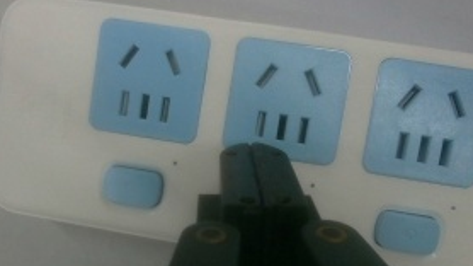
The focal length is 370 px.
The true length of the pale blue rocker switch, not its pixel size, is 2 cm.
From where the picture was taken, the pale blue rocker switch is about 11 cm away.
